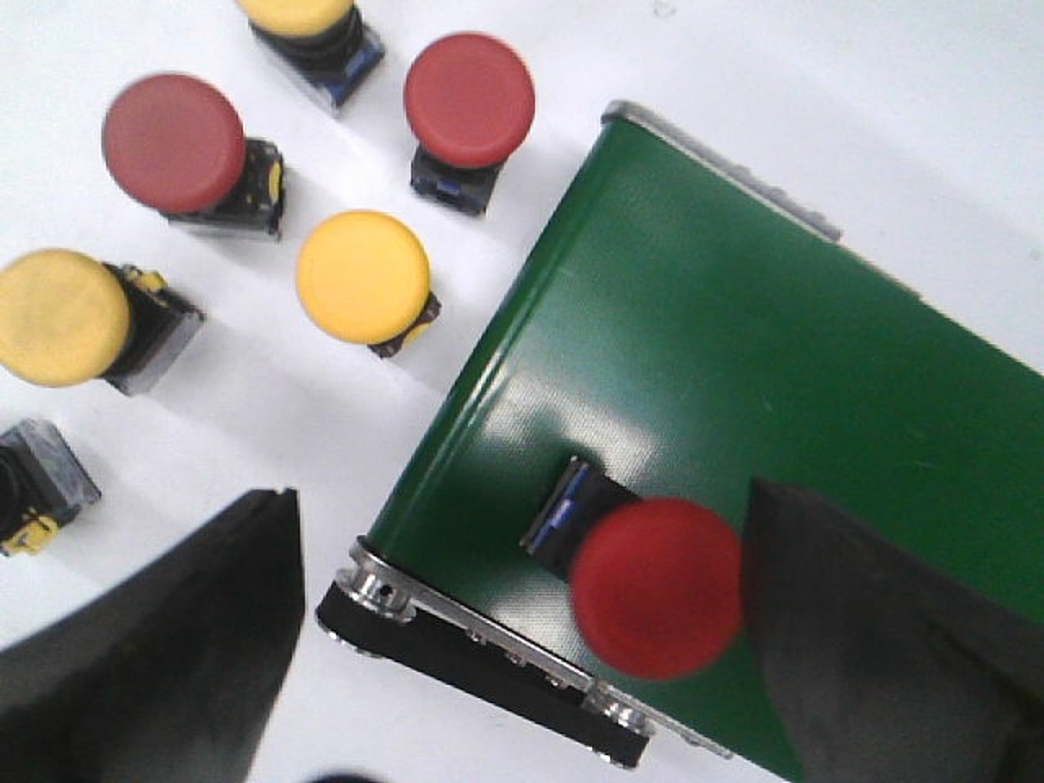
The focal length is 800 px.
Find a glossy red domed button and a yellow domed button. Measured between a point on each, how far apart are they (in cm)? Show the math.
Glossy red domed button: pixel (654, 579), depth ≈ 17.3 cm
Yellow domed button: pixel (62, 302), depth ≈ 22.4 cm
Difference across the image ≈ 16.8 cm
Depth difference = 22.4 - 17.3 = 5.1 cm
Straight-line distance = √(difference across the image² + depth difference²) = √(16.8² + 5.1²) = 17.6 cm
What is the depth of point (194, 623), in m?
0.08
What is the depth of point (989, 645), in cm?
7.1
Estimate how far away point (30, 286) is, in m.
0.22
